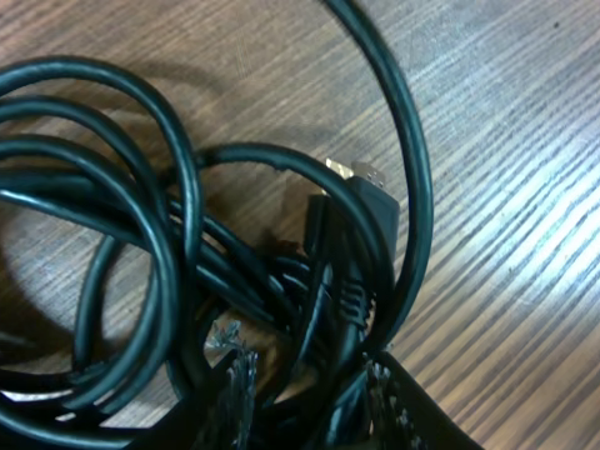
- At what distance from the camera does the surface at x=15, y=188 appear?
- About 3.9 in
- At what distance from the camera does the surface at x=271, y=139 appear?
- About 5.6 in
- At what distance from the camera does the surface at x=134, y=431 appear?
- About 4.4 in
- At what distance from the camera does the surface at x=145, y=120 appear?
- About 5.2 in
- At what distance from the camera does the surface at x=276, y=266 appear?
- About 5.3 in
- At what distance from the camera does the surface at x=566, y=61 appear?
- About 6.5 in
